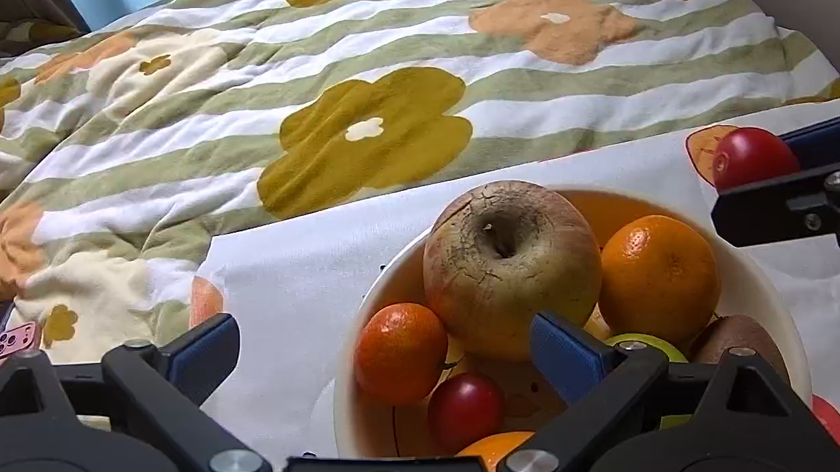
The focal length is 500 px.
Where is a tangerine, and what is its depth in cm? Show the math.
Position in the image: (401, 351)
Endpoints: (400, 303), (400, 407)
Size in pixels = 407 - 303 = 104 px
Real size: about 3.9 cm
Depth = focal length * real size / size in pixels = 500 * 3.9 / 104 = 18.8 cm
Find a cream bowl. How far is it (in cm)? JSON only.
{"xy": [365, 304], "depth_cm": 20.3}
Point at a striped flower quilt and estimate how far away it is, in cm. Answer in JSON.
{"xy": [365, 62], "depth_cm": 73.3}
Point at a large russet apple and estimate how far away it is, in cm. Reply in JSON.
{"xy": [510, 269], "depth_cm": 17.2}
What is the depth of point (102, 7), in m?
1.246
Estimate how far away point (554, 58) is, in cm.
69.1
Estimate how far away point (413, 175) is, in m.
0.545
